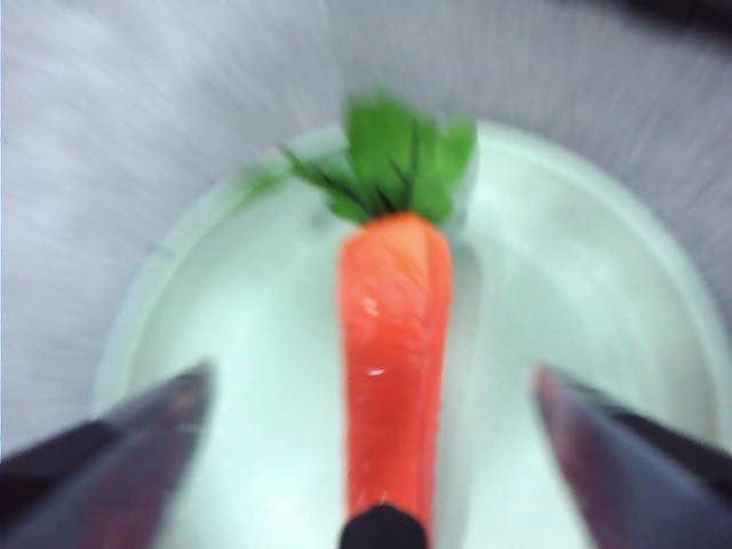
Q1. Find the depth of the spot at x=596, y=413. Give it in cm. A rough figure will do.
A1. I'd estimate 11 cm.

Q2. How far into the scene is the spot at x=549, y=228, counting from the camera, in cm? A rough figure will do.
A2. The spot at x=549, y=228 sits about 19 cm away.

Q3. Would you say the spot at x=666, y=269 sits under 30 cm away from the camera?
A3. Yes

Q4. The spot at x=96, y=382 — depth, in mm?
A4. Roughly 211 mm.

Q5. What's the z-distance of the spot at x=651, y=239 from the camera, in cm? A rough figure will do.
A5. 18 cm, roughly.

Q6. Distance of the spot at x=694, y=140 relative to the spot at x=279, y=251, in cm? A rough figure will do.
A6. Around 16 cm, point to point.

